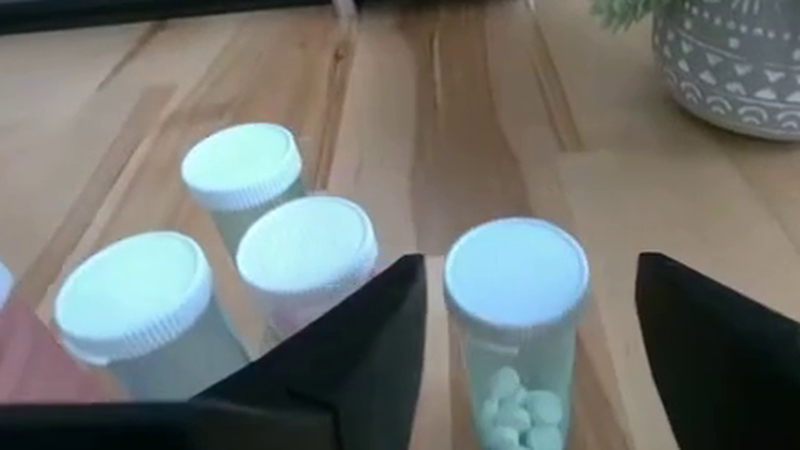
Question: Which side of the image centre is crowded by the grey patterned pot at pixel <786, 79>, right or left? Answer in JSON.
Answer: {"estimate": "right"}

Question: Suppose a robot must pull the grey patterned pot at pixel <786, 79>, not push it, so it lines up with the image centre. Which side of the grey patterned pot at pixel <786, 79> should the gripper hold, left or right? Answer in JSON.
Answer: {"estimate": "left"}

